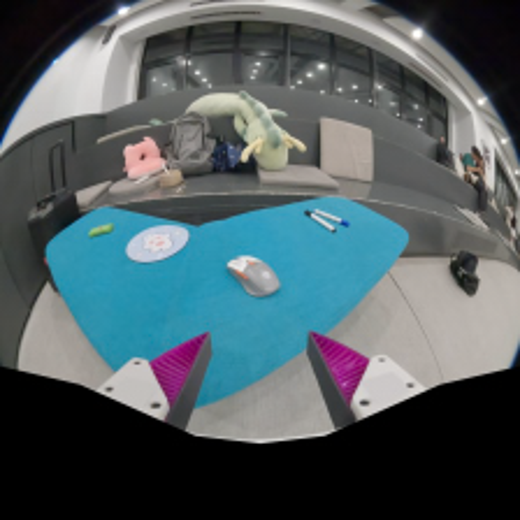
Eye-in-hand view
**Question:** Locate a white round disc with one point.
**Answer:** (156, 242)

